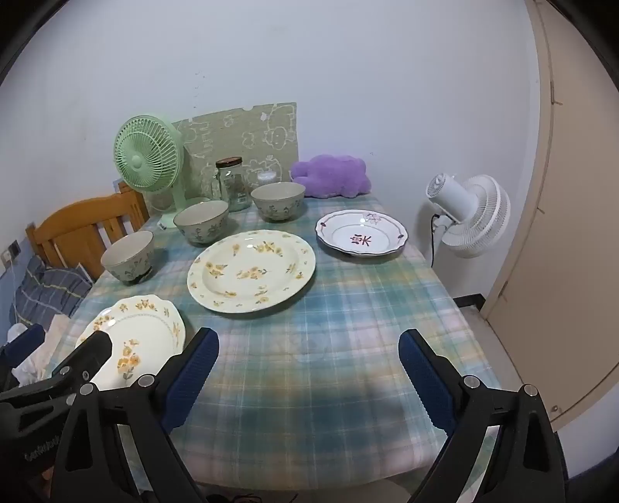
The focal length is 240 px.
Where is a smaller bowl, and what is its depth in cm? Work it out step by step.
Position in the image: (278, 201)
Edges: (256, 205), (304, 197)
Size in pixels = √((304 - 256)² + (205 - 197)²) = 49 px
True size ≈ 10.3 cm
Distance from the camera = focal length × true size / size in pixels = 240 × 10.3 / 49 = 50.4 cm
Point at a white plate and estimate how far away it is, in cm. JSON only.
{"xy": [250, 271], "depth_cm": 39.0}
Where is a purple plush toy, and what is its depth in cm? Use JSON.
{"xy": [325, 175], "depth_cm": 61.6}
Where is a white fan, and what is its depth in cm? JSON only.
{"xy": [476, 208], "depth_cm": 56.4}
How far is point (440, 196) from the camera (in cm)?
57.6
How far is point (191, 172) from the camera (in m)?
0.652
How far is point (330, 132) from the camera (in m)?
0.622
